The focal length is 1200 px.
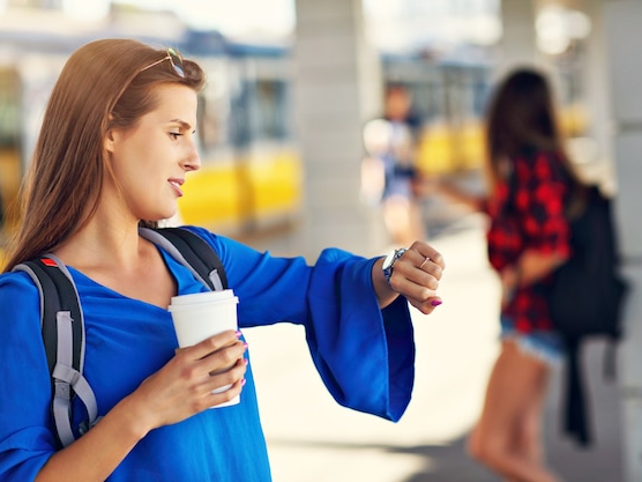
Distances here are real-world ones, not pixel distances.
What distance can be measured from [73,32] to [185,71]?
43.3 ft

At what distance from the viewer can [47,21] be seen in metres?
14.2

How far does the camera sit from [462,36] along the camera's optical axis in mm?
69641

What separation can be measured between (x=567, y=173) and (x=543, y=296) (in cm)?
46

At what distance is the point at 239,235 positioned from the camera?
679 inches

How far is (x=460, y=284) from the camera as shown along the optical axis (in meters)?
12.1

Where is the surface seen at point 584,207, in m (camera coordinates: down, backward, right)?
(-0.13, -4.46, 0.99)

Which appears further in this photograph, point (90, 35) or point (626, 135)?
point (90, 35)

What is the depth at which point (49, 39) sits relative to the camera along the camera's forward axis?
14042 millimetres

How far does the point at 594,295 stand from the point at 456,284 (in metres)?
7.71

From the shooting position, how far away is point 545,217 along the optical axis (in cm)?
435

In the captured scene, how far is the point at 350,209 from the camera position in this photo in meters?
13.5

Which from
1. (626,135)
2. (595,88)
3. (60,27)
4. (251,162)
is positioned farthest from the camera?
(595,88)

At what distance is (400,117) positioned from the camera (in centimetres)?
1296

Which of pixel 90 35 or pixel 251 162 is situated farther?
pixel 251 162

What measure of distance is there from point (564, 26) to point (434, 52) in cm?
1094

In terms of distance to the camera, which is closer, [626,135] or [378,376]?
[378,376]

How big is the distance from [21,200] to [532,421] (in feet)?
9.47

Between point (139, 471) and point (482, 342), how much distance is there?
750 centimetres

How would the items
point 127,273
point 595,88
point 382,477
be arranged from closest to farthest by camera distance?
point 127,273 < point 382,477 < point 595,88

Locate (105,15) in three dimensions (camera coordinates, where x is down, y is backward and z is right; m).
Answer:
(-2.91, -15.48, -2.78)

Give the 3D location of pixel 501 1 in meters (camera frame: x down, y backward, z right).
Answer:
(-3.44, -17.19, 2.60)

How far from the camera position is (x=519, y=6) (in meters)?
17.0
